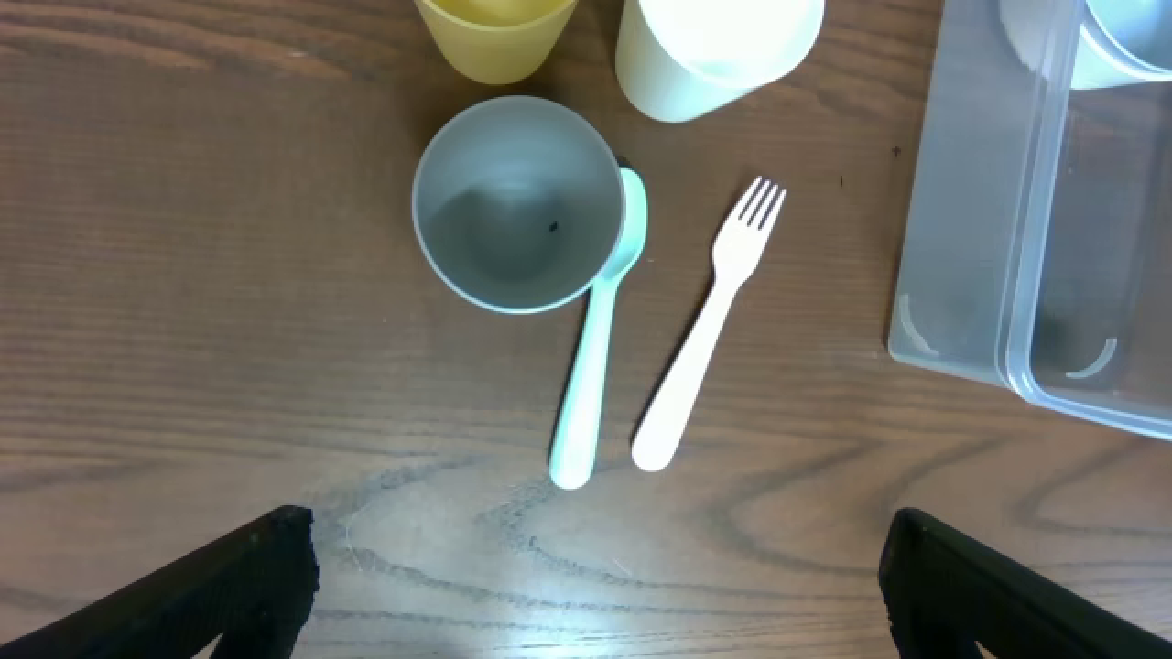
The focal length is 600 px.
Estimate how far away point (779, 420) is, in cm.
32.2
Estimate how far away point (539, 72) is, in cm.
29.4
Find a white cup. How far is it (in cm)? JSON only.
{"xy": [705, 48], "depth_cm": 22.1}
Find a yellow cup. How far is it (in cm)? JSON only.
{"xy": [495, 35], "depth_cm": 21.7}
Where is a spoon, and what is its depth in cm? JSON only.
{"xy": [575, 436], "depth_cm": 29.9}
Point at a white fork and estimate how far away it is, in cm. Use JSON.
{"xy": [742, 237], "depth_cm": 31.0}
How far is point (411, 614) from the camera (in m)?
0.293
